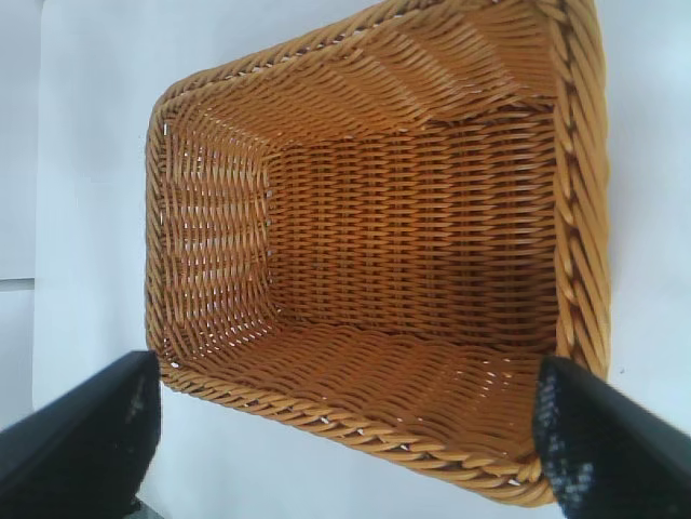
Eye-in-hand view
**Question:** So how far away from us is the spot at <360, 496> in this picture in meters?
**Answer:** 0.339 m

**Question:** I want to know how far the spot at <466, 184> is from the camera. Give it in meters.
**Answer:** 0.293 m

**Question:** camera to the spot at <271, 161> longer than camera to the spot at <673, 188>?
**Answer:** yep

**Question:** how far apart the spot at <271, 161> and the spot at <466, 184>
Give it in meters.
**Answer:** 0.155 m

**Question:** Measure the straight-line distance from the spot at <380, 423> to the spot at <673, 188>. Give it in meters.
**Answer:** 0.159 m

**Question:** Compared with the spot at <68, 440>, is the spot at <380, 423> closer to the camera?
**Answer:** nope

**Question:** For the log: distance between the spot at <195, 121> and the spot at <68, 440> in meters?
**Answer:** 0.298 m

